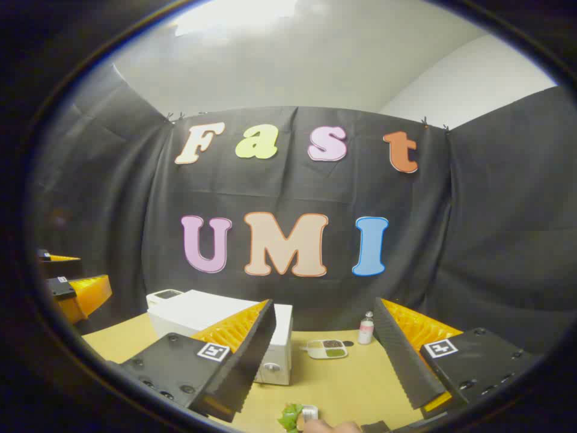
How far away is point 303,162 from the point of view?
0.879 metres

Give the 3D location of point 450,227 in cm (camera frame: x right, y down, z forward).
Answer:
(80.0, 5.7, 70.9)

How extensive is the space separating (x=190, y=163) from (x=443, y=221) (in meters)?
1.356

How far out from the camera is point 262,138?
3.029ft

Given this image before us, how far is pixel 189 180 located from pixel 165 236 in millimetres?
338

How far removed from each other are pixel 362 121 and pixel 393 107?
1234mm

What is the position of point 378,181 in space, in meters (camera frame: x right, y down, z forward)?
(0.423, -0.194, 0.828)

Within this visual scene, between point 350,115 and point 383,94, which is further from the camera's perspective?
point 383,94

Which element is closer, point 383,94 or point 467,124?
point 467,124

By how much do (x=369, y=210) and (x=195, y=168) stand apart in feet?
2.962

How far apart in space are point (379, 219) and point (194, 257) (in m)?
0.894

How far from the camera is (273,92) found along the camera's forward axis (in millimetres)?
1722

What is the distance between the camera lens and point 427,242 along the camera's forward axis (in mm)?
763

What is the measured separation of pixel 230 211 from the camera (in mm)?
871

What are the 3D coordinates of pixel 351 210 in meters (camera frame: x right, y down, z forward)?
(0.282, -0.030, 0.826)

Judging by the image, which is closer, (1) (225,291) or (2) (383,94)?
(1) (225,291)

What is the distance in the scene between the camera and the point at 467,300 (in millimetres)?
484

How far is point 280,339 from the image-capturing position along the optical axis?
400 mm

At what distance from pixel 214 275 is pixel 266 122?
3.028 feet

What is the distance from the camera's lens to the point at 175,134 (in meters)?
0.956

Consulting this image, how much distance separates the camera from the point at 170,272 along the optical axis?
31.18 inches
